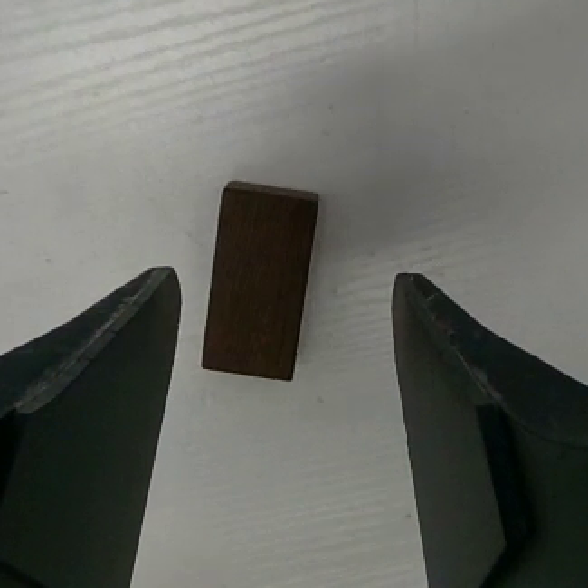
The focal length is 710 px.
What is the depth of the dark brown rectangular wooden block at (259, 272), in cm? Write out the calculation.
Real size ≈ 6.0 cm
Opposite edges: (244, 372), (272, 188)
Size in the image = sqrt((272 - 244)^2 + (372 - 188)^2) = 186 px
Depth = focal length * real size / size in the image = 710 * 6.0 / 186 = 22.9 cm
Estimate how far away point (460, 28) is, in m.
0.217
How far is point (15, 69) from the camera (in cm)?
22.1
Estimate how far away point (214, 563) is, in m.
0.253
